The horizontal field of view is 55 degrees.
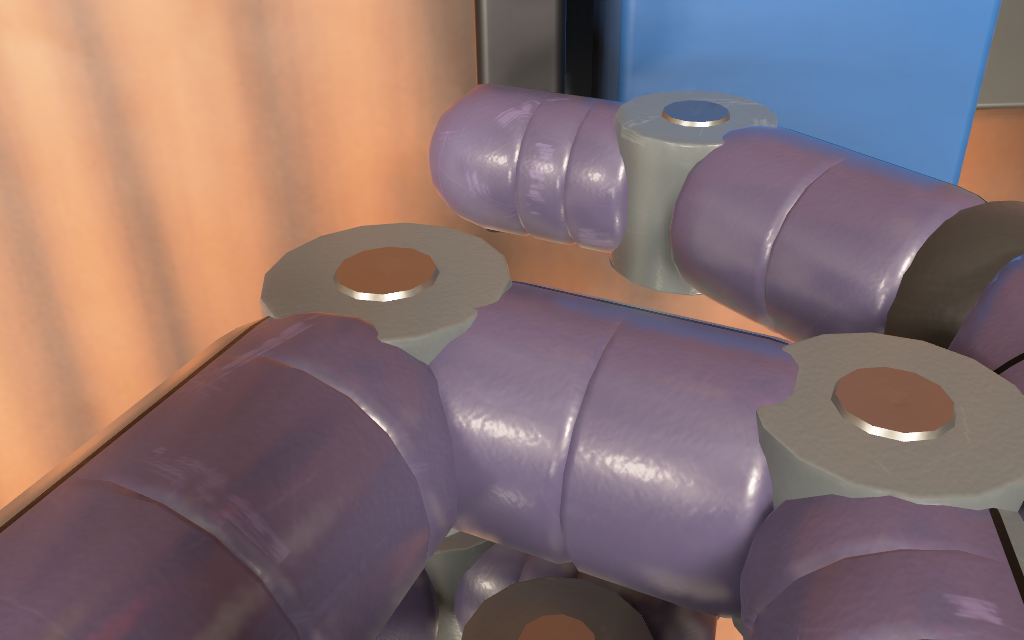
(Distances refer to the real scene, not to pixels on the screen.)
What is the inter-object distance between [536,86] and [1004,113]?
10.9 cm

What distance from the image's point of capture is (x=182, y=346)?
22.3cm

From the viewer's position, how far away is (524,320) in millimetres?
76

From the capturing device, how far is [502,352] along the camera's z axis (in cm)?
7.4

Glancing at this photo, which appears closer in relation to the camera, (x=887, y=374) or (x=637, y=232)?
(x=887, y=374)

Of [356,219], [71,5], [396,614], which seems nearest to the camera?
[396,614]

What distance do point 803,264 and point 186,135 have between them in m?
0.140

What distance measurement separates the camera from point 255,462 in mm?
62

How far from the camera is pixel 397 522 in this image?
0.221ft

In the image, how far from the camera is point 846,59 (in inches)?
5.63

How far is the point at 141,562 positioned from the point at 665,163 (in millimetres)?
75

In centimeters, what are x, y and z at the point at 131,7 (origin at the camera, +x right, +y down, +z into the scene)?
(-7.1, -5.8, 18.4)

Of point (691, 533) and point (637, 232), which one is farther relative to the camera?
point (637, 232)

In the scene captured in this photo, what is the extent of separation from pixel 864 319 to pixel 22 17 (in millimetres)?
164

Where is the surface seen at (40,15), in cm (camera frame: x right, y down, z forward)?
(-8.8, -5.7, 18.4)

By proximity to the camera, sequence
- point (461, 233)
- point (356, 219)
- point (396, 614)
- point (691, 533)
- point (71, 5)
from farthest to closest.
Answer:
point (356, 219)
point (71, 5)
point (396, 614)
point (461, 233)
point (691, 533)

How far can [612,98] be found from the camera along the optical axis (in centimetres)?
15.0

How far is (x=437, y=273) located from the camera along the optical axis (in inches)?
3.24

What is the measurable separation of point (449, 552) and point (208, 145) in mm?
116

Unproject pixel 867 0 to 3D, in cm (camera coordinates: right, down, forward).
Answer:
(5.0, -4.5, 13.9)

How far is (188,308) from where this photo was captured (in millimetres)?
218

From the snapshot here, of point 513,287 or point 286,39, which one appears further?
point 286,39
